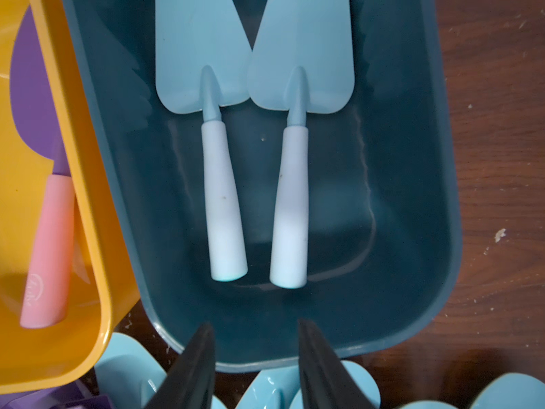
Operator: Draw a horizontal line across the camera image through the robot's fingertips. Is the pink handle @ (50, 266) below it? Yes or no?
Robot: No.
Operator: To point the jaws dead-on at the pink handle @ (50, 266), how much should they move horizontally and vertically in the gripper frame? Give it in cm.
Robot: Shift 13.8 cm to the left and 2.2 cm down.
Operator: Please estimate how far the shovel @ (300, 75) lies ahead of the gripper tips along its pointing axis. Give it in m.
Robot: Roughly 0.110 m.
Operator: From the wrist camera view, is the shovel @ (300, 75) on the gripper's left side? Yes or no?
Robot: no
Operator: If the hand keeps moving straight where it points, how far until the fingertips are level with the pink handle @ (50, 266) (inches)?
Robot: 2.6 in along the approach axis.
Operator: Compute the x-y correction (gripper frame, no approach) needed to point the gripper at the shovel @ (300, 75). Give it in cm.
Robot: Aligning the claw with the shovel @ (300, 75) in the gripper's frame takes 3.8 cm to the right and 9.1 cm up.
